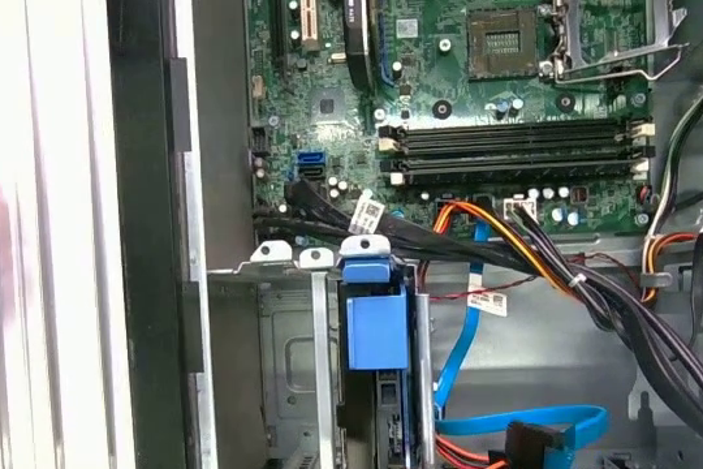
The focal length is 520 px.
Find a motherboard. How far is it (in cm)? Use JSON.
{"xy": [423, 102], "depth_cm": 32.1}
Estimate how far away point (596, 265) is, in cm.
32.4
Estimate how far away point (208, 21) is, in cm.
25.4
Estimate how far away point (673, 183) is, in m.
0.311
